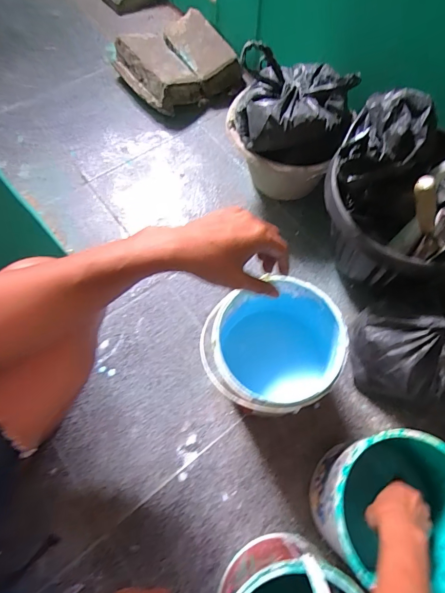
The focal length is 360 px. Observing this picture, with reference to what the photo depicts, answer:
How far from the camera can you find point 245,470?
1.962 feet

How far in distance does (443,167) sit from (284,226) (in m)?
0.332

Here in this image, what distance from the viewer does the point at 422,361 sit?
0.522 meters

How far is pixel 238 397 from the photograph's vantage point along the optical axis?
46.8 cm

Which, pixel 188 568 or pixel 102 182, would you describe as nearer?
pixel 188 568

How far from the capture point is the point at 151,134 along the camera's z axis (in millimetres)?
907

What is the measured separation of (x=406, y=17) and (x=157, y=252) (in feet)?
3.837

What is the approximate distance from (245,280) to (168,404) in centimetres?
36.8

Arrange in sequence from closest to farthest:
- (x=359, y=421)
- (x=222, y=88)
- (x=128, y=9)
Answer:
1. (x=359, y=421)
2. (x=222, y=88)
3. (x=128, y=9)

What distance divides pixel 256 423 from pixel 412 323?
0.307m

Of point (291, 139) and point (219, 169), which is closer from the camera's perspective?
point (291, 139)

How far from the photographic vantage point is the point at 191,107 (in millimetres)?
915

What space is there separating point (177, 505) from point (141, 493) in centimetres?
6.0

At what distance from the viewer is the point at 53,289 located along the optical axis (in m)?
0.318

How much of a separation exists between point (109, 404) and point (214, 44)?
85.3 centimetres

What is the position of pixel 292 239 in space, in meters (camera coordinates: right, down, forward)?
(0.159, -0.125, 0.770)

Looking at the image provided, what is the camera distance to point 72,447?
62.5cm

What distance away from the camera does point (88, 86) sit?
98.5 centimetres

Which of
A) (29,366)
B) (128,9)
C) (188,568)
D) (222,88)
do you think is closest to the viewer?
(29,366)

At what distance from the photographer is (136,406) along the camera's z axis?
2.121ft

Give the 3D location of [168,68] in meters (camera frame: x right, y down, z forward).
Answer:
(-0.120, -0.547, 0.886)

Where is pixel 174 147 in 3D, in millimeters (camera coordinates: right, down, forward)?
(-105, -358, 885)

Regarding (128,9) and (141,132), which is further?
(128,9)
